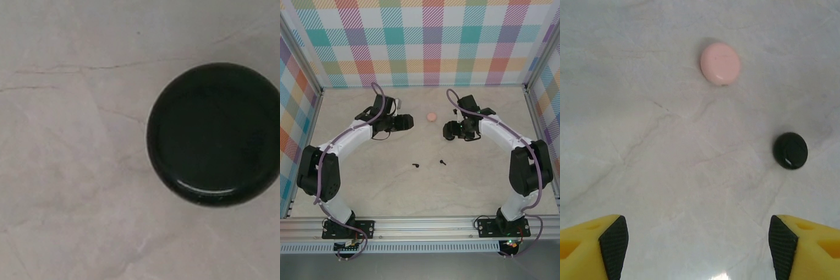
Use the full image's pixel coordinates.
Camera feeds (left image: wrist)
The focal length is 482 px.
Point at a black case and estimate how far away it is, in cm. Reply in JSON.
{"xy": [219, 132], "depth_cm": 15.8}
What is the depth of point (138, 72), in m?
0.185
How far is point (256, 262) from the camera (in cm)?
17.9
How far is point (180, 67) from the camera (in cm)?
18.0
